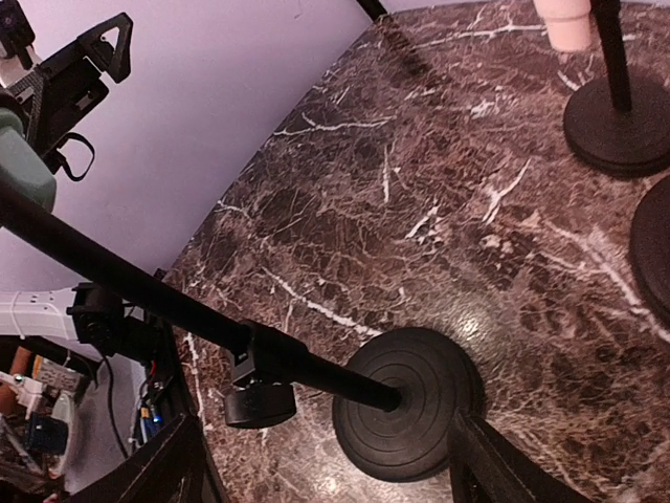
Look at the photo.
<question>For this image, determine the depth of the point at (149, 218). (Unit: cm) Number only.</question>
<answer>62.6</answer>
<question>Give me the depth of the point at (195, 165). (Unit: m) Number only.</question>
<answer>0.629</answer>
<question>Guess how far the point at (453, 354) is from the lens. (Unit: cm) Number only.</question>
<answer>21.5</answer>
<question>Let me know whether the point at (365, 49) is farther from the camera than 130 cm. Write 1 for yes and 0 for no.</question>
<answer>0</answer>
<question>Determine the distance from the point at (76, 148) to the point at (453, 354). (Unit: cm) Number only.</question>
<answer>64.5</answer>
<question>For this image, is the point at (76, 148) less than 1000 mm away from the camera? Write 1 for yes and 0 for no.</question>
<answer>1</answer>
